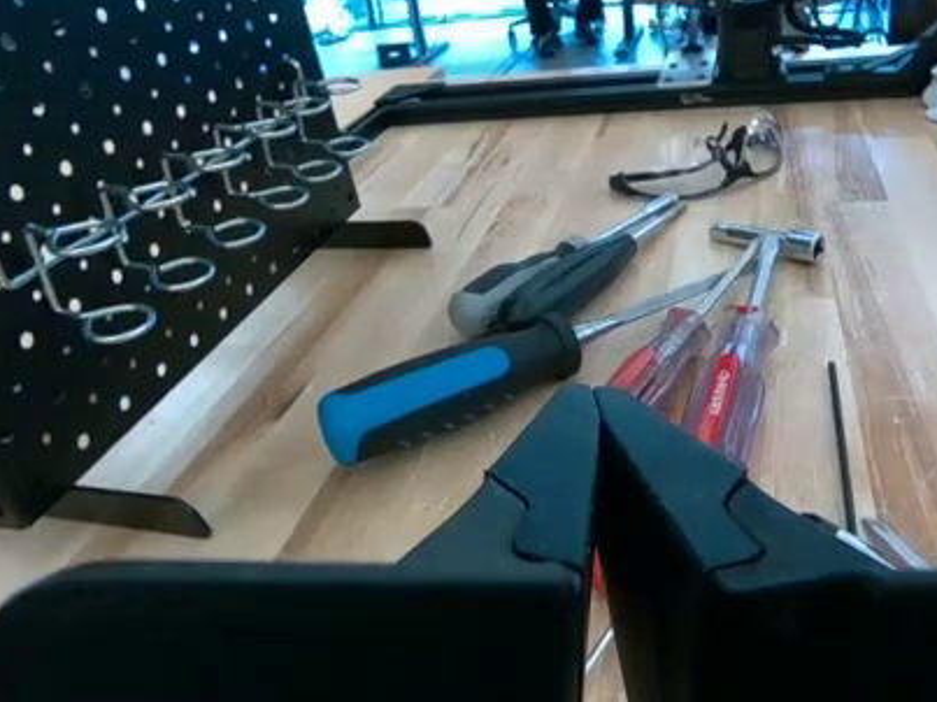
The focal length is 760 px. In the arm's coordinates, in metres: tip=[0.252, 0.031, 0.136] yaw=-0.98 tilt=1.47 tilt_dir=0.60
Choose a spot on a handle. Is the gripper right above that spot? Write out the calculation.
Handle: at (431, 396)
Spot straight below the gripper: below the image
Offset right in the image ≈ -0.067 m
Offset up in the image ≈ 0.187 m
Image right, in the arm's axes = (cos(yaw), sin(yaw)) = (cos(-0.98), sin(-0.98)) = (0.557, -0.830)
Image up, in the arm's axes = (-sin(yaw), cos(yaw)) = (0.830, 0.557)
Move = offset right × image right + offset up × image up = -0.067 × (0.557, -0.830) + 0.187 × (0.830, 0.557) = (0.118, 0.160) m
Goal = tip + move = (0.252, 0.031) + (0.118, 0.160) = (0.370, 0.191) m
Length of the move = √(0.118² + 0.160²) = 0.199 m
Lined up (within 0.02 m)? 0.199 ≥ 0.02, so no
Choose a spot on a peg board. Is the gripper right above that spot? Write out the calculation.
Peg board: at (38, 17)
Spot straight below the gripper: below the image
Offset right in the image ≈ -0.197 m
Offset up in the image ≈ 0.226 m
Image right, in the arm's axes = (cos(yaw), sin(yaw)) = (cos(-0.98), sin(-0.98)) = (0.557, -0.830)
Image up, in the arm's axes = (-sin(yaw), cos(yaw)) = (0.830, 0.557)
Move = offset right × image right + offset up × image up = -0.197 × (0.557, -0.830) + 0.226 × (0.830, 0.557) = (0.078, 0.289) m
Goal = tip + move = (0.252, 0.031) + (0.078, 0.289) = (0.330, 0.320) m
Length of the move = √(0.078² + 0.289²) = 0.299 m
Lined up (within 0.02 m)? 0.299 ≥ 0.02, so no
